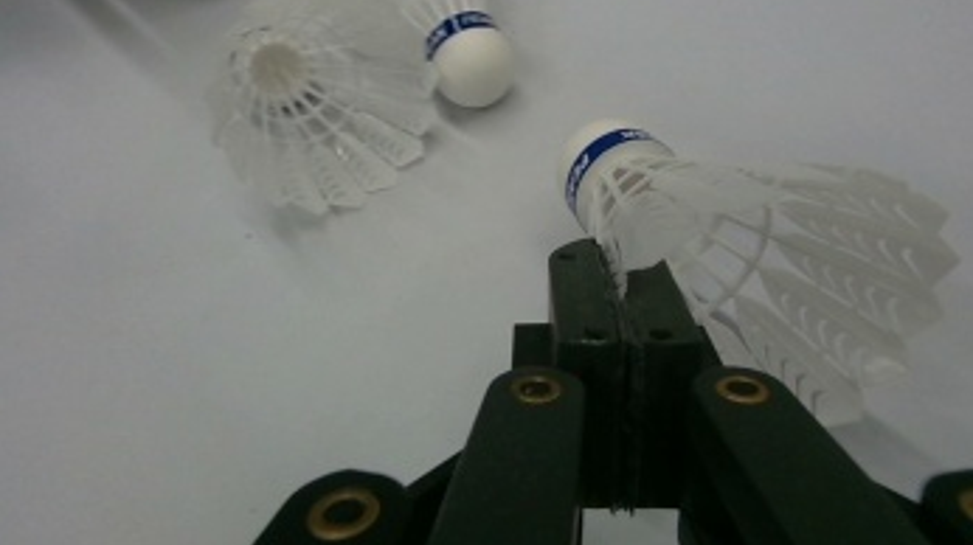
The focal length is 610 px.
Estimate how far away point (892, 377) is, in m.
0.114
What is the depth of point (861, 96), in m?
0.179
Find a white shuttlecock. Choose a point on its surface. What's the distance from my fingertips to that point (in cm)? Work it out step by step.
Where the fingertips would meet: at (595, 287), depth ≈ 11.2 cm
White shuttlecock: at (802, 248), depth ≈ 11.3 cm
Ahead = object depth - fingertip depth = 11.3 - 11.2 = 0.1 cm
Right of the fingertips ≈ 3.9 cm
Down from the fingertips ≈ -0.7 cm
Distance = √(ahead² + right² + down²) = √(0.1² + 3.9² + (-0.7)²) = 4.0 cm
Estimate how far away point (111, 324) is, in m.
0.174
